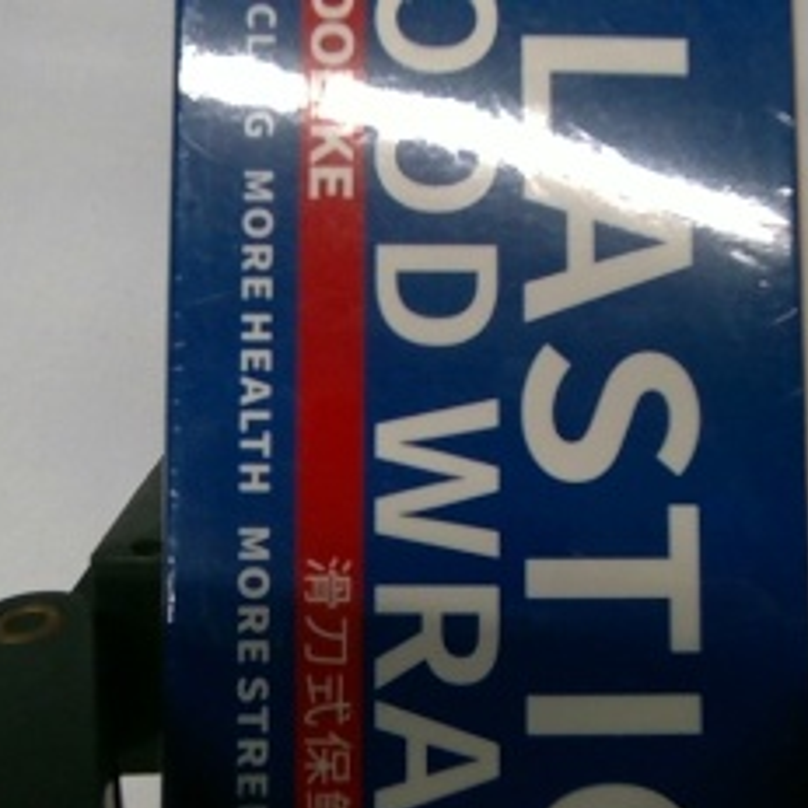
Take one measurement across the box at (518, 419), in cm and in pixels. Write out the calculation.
Physical size ≈ 4.6 cm
Edge pixels: (169, 419), (802, 419)
Apparent size = 802 − 169 = 633 px
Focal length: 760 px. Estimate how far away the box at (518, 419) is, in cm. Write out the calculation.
Distance = focal length × physical size / apparent size = 760 × 4.6 / 633 = 5.5 cm
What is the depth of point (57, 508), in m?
0.175
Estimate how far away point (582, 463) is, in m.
0.055
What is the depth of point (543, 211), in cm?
5.6
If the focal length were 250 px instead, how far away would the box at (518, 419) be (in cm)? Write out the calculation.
Distance = focal length × physical size / apparent size = 250 × 4.6 / 633 = 1.8 cm
